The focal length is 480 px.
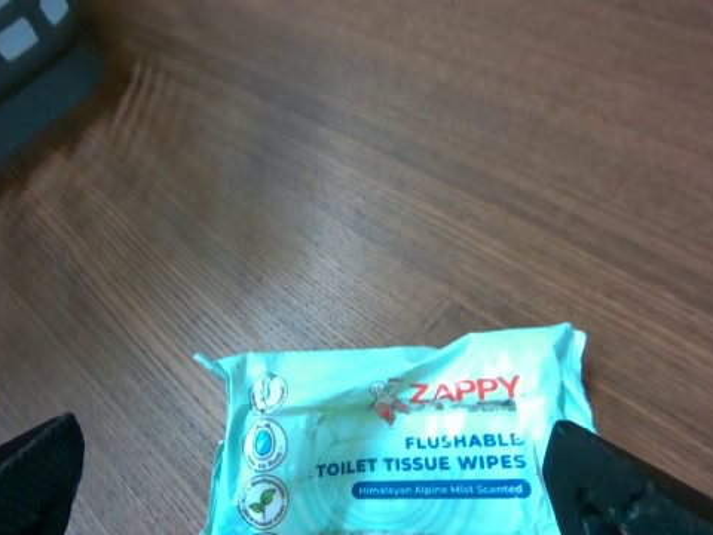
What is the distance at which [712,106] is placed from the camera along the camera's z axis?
22.9 centimetres

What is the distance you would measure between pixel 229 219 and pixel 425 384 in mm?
128

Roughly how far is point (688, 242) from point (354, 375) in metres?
0.144

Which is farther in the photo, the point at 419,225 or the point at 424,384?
the point at 419,225

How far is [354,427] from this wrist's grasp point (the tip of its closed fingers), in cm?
5.7

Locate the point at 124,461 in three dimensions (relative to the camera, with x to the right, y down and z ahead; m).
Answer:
(-0.091, 0.076, 0.180)

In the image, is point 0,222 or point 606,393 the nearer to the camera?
point 606,393

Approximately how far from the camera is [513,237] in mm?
208

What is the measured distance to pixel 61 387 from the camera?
0.650ft

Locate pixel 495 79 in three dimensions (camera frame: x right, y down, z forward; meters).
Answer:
(0.071, -0.096, 0.253)

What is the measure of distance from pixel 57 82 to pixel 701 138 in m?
0.336

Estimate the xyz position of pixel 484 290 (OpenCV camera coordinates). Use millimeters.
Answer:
(51, 9, 198)

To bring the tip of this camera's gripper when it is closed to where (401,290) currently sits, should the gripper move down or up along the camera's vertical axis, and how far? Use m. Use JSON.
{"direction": "up", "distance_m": 0.025}

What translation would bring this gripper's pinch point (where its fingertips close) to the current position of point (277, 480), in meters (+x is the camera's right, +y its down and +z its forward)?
(-0.015, 0.028, 0.046)

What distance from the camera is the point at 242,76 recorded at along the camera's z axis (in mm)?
280

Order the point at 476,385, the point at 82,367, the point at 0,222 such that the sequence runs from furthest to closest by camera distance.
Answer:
the point at 0,222 → the point at 82,367 → the point at 476,385

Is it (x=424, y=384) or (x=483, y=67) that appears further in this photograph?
(x=483, y=67)

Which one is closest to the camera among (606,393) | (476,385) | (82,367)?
(476,385)

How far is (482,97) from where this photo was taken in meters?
0.249

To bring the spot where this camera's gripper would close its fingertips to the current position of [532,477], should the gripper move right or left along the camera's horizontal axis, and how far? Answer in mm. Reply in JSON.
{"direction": "right", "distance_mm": 57}

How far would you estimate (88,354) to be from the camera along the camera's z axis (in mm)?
204

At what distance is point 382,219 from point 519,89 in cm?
10.1

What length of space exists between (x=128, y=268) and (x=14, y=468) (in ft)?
0.548

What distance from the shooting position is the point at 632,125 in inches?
9.02

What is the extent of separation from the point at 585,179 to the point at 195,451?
0.198 metres

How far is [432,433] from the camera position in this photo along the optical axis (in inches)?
5.76

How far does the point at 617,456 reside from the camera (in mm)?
79
